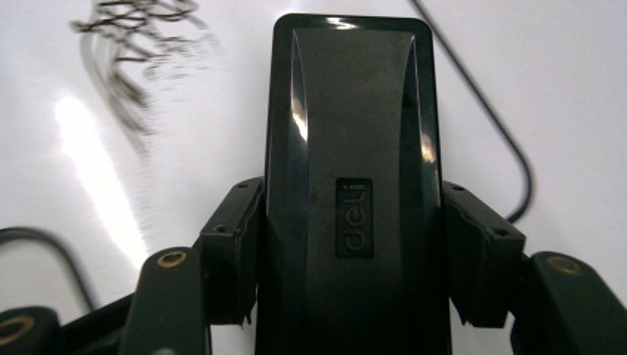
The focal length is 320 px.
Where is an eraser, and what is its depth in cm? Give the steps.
Location: (354, 184)
Opposite edges: (266, 184), (439, 184)
Apparent span = 439 - 266 = 173 px
Physical span ≈ 4.2 cm
Depth = focal length · physical span / apparent span = 320 · 4.2 / 173 = 7.8 cm
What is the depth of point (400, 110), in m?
0.082
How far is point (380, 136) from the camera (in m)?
0.080
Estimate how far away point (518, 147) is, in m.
0.129
